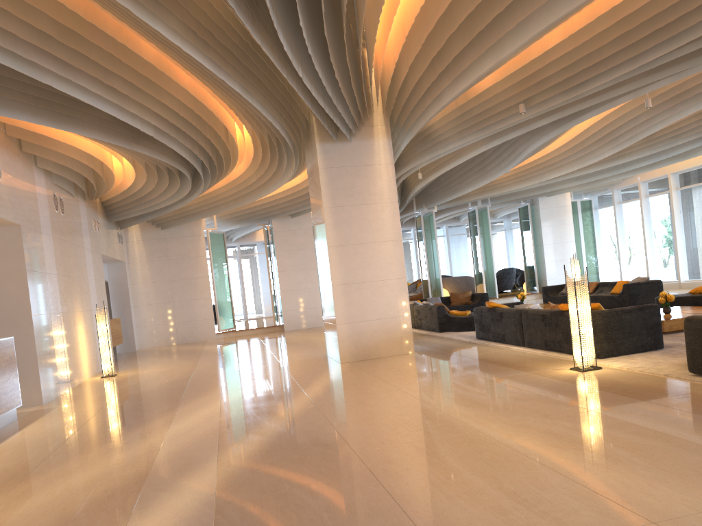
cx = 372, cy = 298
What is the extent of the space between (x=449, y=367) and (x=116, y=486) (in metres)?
4.74

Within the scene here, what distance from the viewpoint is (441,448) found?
14.3ft

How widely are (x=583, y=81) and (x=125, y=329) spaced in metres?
14.3

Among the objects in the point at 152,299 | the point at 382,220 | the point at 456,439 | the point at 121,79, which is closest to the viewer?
the point at 456,439

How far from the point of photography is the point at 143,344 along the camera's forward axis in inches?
722

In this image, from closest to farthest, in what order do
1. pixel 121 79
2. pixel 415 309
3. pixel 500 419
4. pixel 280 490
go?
pixel 280 490
pixel 500 419
pixel 121 79
pixel 415 309

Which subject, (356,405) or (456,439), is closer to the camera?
(456,439)

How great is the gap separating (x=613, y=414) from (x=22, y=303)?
7.94 m

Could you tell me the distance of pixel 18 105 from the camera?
6.80 m

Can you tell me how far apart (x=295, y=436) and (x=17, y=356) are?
18.4ft

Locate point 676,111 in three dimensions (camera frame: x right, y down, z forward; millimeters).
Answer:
(5283, -3227, 10534)

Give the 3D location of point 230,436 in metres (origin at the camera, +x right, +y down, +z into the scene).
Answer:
(-1.28, 1.25, 5.47)

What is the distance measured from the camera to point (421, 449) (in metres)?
4.39

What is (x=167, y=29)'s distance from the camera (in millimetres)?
5192

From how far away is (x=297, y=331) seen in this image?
59.8 ft

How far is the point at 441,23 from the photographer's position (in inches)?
262

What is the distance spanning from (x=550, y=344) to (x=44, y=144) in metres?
8.05

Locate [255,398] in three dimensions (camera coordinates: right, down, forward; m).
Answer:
(-1.41, 1.21, 7.35)

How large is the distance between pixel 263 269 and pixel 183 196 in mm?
13474

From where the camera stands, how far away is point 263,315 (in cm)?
2646

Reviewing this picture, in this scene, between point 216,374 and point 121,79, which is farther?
point 216,374

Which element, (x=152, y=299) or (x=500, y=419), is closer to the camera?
(x=500, y=419)

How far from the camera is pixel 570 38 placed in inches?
296
